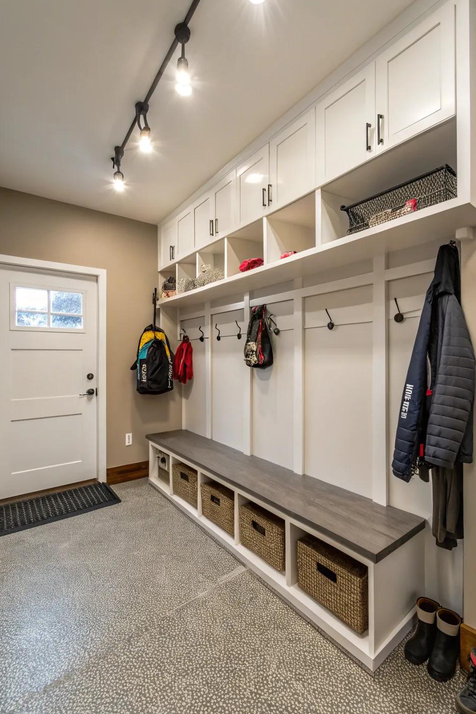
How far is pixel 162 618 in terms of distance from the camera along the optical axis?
171 cm

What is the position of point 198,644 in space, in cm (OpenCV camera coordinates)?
(-18, 133, 156)

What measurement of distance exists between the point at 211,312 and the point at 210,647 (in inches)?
95.7

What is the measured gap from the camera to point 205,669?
1439 millimetres

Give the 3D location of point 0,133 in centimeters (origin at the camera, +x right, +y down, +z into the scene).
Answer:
(-158, -149, 214)

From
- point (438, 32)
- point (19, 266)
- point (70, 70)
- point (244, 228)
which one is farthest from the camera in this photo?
point (19, 266)

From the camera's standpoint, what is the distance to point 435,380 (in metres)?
1.51

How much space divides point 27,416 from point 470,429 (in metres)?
3.35

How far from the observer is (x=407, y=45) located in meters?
1.36

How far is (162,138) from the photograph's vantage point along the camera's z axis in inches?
85.7

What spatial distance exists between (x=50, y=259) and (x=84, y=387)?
1269 millimetres

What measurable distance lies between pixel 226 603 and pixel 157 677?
1.59 feet

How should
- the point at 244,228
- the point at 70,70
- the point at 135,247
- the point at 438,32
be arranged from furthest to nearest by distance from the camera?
the point at 135,247
the point at 244,228
the point at 70,70
the point at 438,32

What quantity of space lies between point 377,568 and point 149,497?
2.24 metres

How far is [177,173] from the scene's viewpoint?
2.61 metres

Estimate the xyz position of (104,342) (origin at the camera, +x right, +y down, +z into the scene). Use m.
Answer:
(-1.36, -0.16, 3.37)

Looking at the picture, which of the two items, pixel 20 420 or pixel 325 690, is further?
pixel 20 420

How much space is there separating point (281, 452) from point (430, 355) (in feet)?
4.37

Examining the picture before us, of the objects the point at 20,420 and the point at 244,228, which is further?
the point at 20,420

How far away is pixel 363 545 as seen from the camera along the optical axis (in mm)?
1436

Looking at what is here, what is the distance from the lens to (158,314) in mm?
3710

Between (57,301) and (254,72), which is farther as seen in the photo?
(57,301)

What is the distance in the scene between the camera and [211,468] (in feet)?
8.02
